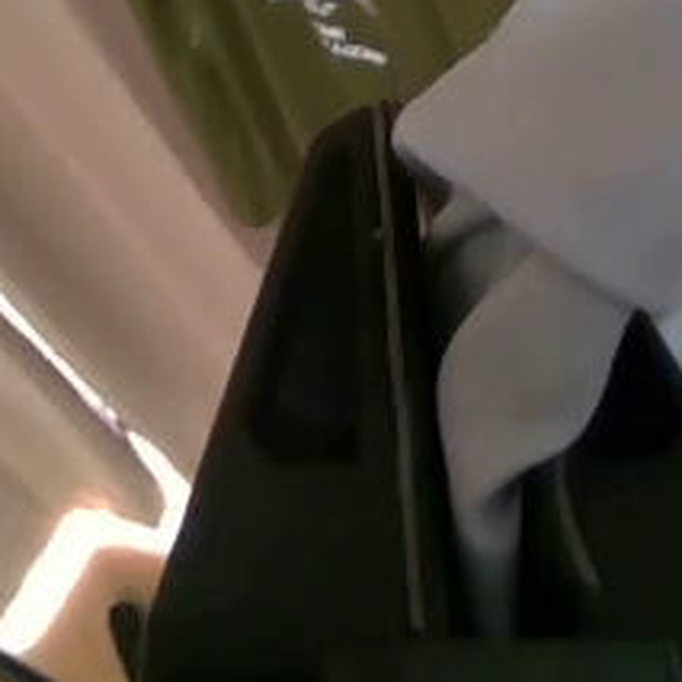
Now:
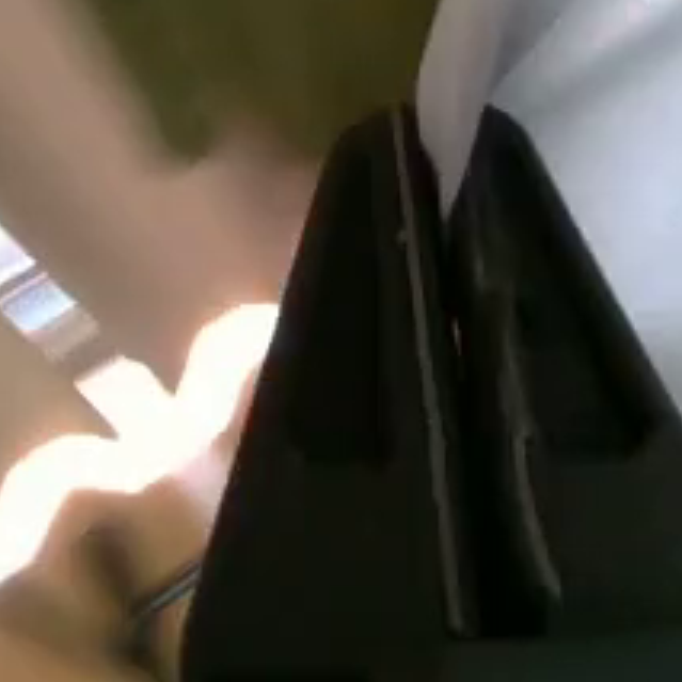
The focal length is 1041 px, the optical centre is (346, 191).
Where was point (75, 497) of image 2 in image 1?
[105, 554]
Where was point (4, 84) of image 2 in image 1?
[63, 179]
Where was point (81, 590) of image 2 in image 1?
[103, 655]
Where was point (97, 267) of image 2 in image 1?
[140, 347]
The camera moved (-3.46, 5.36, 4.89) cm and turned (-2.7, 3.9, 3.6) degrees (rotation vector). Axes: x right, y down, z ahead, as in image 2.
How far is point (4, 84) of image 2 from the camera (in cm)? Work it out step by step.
In image 1: (63, 179)
Lens distortion: small
Without the rotation = (63, 179) rotated by (2.7, -3.9, -3.6) degrees = (-17, 150)
Shift in y = 150 − 84 = 66 px
Pixels from centre = 150 − 191 = -41 px
Depth = (focal length × move down − pixels from centre × move ahead) / shift = (1041 × 5.36 − (-41) × 4.89) / 66 = (5579.76 − (-200.49)) / 66 = 5780.25 / 66 = 87.6 cm
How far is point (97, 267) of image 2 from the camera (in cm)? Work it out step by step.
In image 1: (140, 347)
Lens distortion: small
Without the rotation = (140, 347) rotated by (2.7, -3.9, -3.6) degrees = (76, 314)
Shift in y = 314 − 267 = 47 px
Pixels from centre = 314 − 191 = 123 px
Depth = (focal length × move down − pixels from centre × move ahead) / shift = (1041 × 5.36 − 123 × 4.89) / 47 = (5579.76 − 601.47) / 47 = 4978.29 / 47 = 105.9 cm
